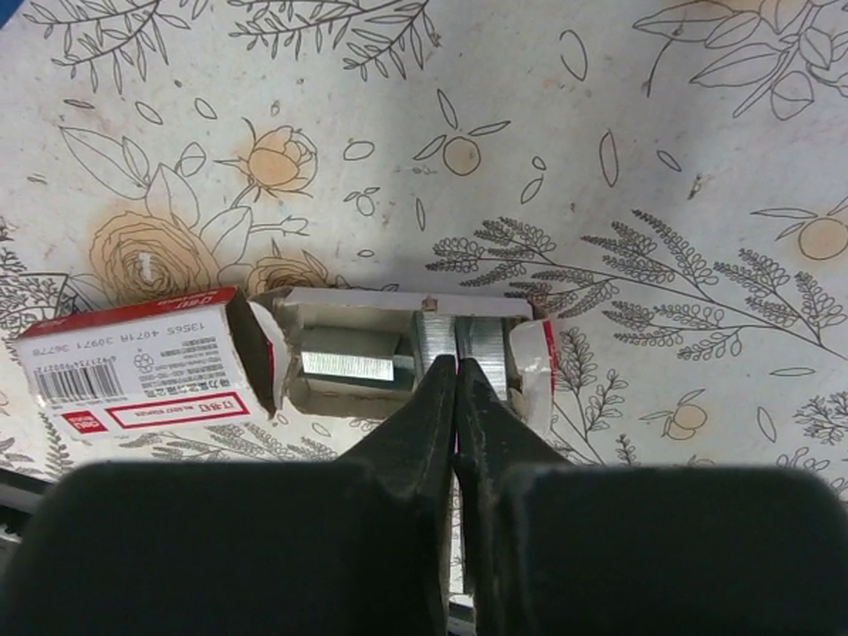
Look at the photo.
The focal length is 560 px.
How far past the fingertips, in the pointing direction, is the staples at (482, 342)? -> 0.7 cm or so.
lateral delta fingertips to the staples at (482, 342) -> Something like 0.7 cm to the right.
